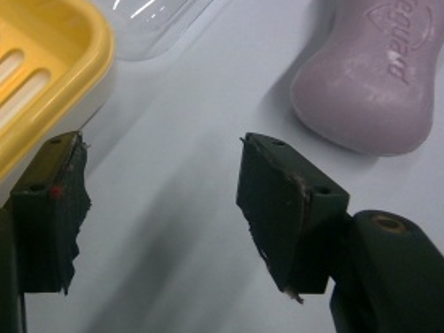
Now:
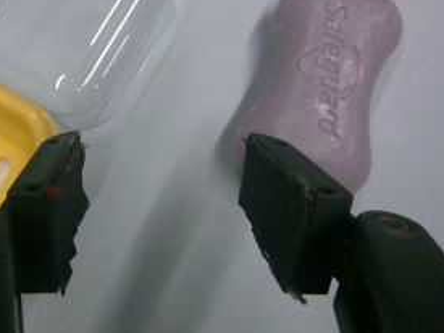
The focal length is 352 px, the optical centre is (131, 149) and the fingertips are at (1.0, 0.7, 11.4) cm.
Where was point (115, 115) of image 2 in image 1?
[165, 53]
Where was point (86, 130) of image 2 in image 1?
[133, 61]
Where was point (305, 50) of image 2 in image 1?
[377, 4]
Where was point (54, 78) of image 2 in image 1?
out of view
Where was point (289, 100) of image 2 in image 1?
[358, 44]
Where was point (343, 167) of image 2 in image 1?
[409, 113]
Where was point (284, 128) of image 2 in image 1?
[353, 68]
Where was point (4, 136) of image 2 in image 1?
[49, 48]
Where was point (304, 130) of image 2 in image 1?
[372, 71]
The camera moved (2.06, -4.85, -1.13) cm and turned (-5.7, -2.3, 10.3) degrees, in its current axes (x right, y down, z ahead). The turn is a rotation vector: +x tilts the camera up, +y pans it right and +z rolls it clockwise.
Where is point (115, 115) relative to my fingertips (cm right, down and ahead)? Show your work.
In image 1: (165, 53)
Lens distortion: small
With the camera's turn undone = (165, 53) rotated by (5.7, 2.3, -10.3) degrees = (159, 8)
Parallax in y = 8 - 115 = -107 px
Pixels from centre = 8 - 149 = -141 px
Depth = (focal length * move down - pixels from centre * move ahead) / parallax = (352 * (-4.85) - (-141) * (-1.13)) / (-107) = (-1707.2 - 159.33) / (-107) = -1866.53 / (-107) = 17.4 cm
Right of the camera = (x - centre x) * depth / focal length = (115 - 131) * 17.4 / 352 = -0.8 cm
Down from the camera = (y - centre y) * depth / focal length = (115 - 149) * 17.4 / 352 = -1.7 cm
Offset = (right, down, depth) - fingertips = (-0.8, -1.7, 17.4) - (1.0, 0.7, 11.4) = (-1.8, -2.4, 6.0) cm
Would the fingertips close on that exact spot? no
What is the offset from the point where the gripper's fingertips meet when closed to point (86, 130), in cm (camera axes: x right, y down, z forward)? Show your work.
In image 1: (133, 61)
Lens distortion: small
With the camera's turn undone = (133, 61) rotated by (5.7, 2.3, -10.3) degrees = (128, 23)
Parallax in y = 23 - 130 = -107 px
Pixels from centre = 23 - 149 = -126 px
Depth = (focal length * move down - pixels from centre * move ahead) / parallax = (352 * (-4.85) - (-126) * (-1.13)) / (-107) = (-1707.2 - 142.38) / (-107) = -1849.58 / (-107) = 17.3 cm
Right of the camera = (x - centre x) * depth / focal length = (86 - 131) * 17.3 / 352 = -2.2 cm
Down from the camera = (y - centre y) * depth / focal length = (130 - 149) * 17.3 / 352 = -0.9 cm
Offset = (right, down, depth) - fingertips = (-2.2, -0.9, 17.3) - (1.0, 0.7, 11.4) = (-3.2, -1.6, 5.9) cm
Would the fingertips close on that exact spot? no
